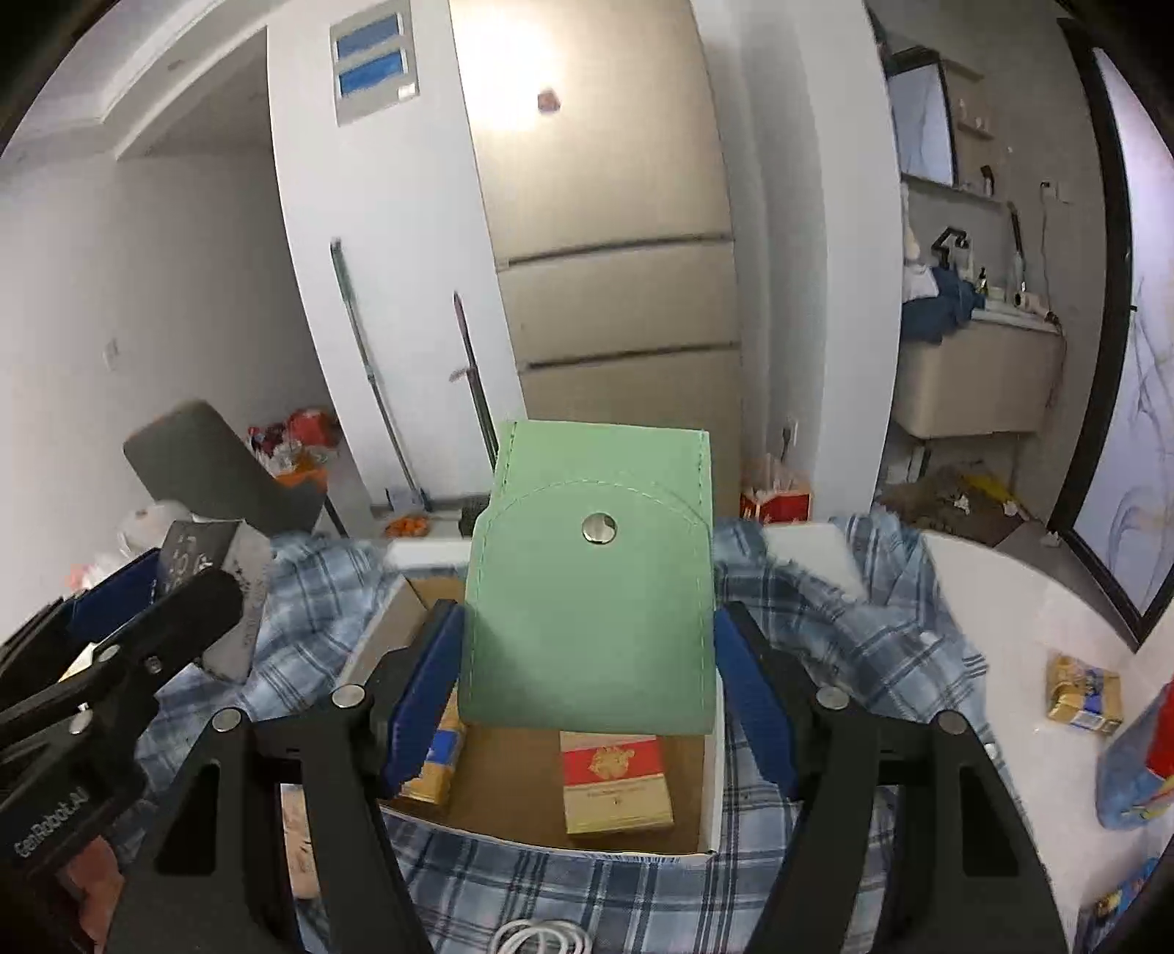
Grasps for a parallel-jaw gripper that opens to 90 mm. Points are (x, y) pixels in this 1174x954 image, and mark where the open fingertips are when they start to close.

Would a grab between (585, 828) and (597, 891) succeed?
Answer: Yes

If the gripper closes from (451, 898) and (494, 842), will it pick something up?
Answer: No

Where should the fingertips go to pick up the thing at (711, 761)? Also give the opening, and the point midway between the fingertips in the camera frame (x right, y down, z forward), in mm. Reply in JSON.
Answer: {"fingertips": [[638, 818], [693, 906]], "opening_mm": 63, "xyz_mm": [42, 195, 174]}

